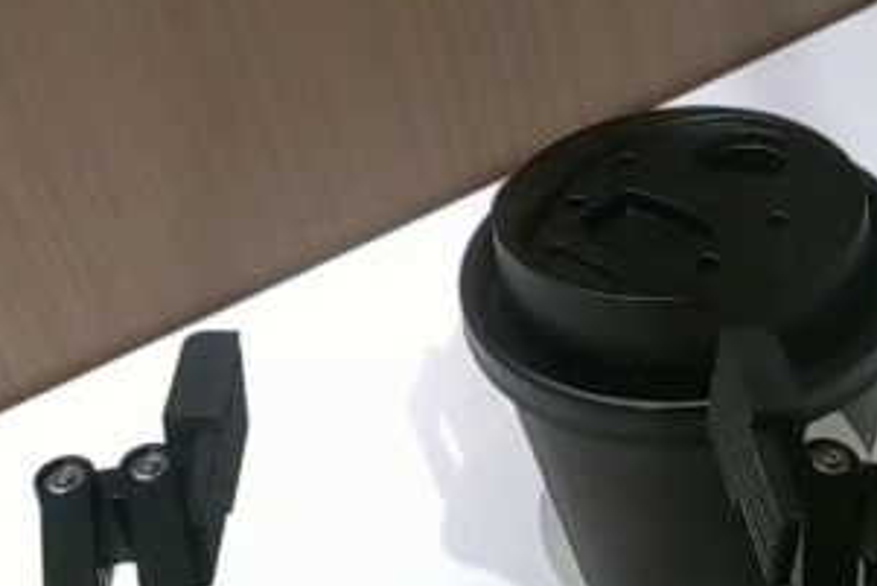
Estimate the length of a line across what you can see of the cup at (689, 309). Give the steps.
Physical span ≈ 9.5 cm
Edge pixels: (562, 526), (799, 123)
Span in the image = √((799 − 562)² + (526 − 123)²) = 468 px
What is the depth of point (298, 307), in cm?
40.5
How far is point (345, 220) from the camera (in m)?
0.42
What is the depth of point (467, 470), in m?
0.32
